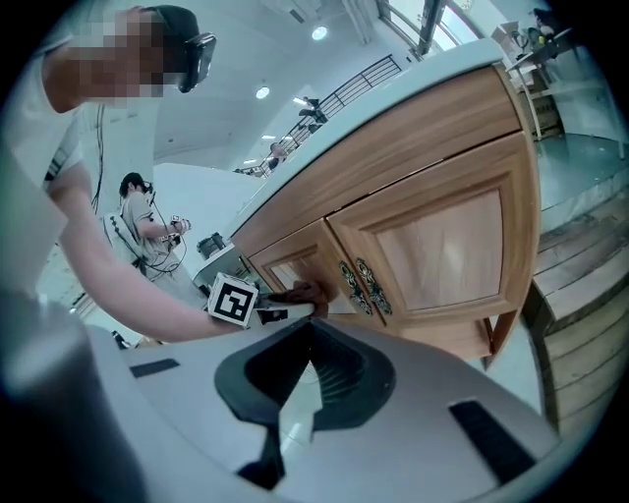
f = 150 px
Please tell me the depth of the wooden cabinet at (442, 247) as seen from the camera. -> Approx. 15.1cm.
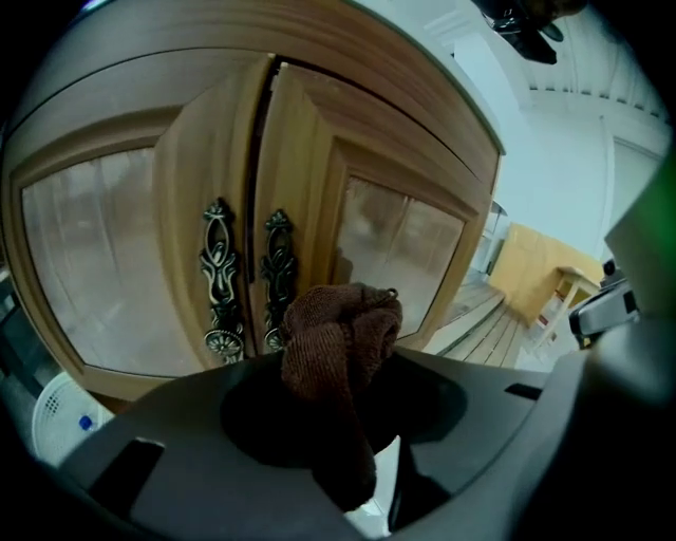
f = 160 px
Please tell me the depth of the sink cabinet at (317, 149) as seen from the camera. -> Approx. 6.2cm.
